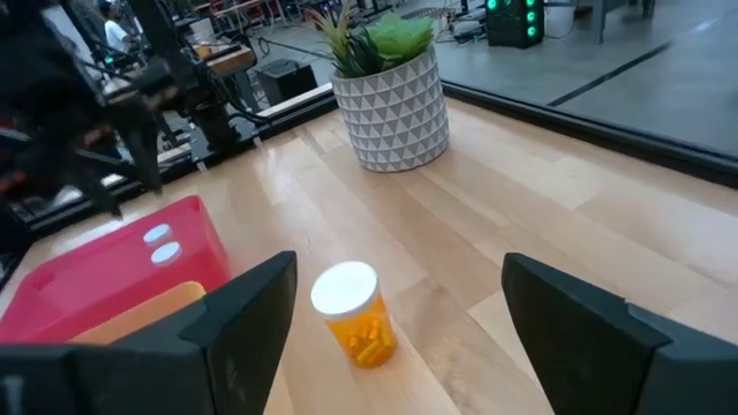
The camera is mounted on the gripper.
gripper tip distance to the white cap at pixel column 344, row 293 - 13.6 cm
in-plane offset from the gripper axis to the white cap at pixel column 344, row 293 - 2.5 cm to the left / 8.0 cm down
